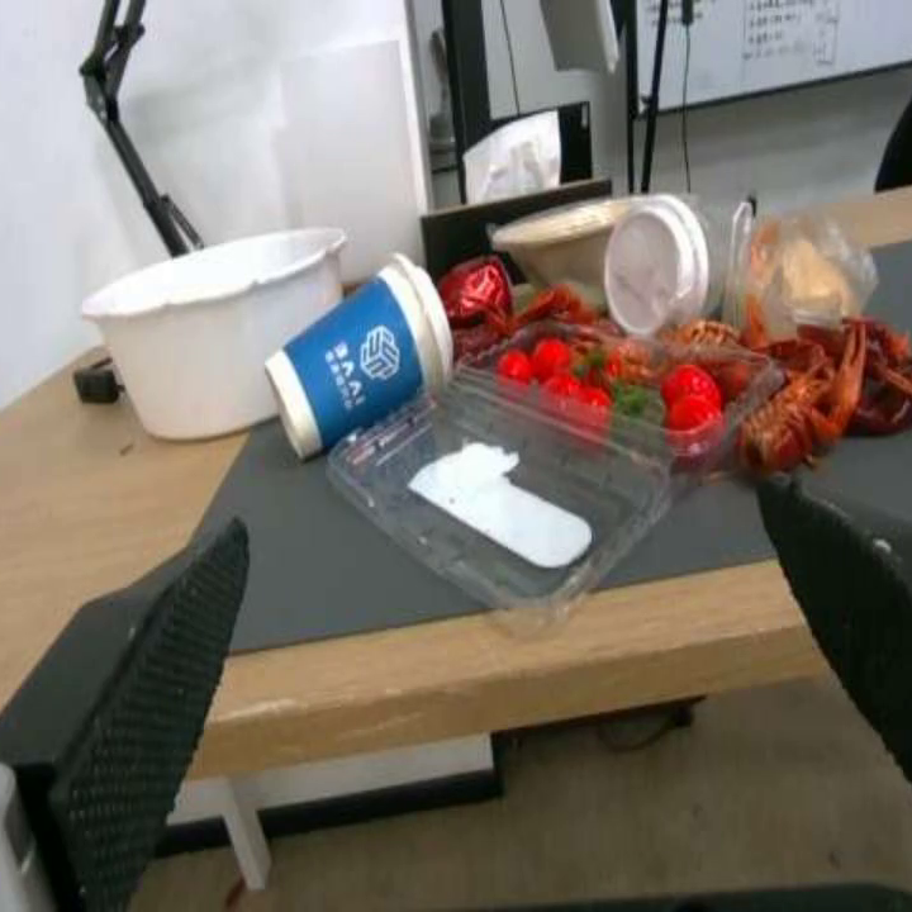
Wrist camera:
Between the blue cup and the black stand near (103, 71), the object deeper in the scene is the black stand.
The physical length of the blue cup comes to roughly one hundred eighteen millimetres.
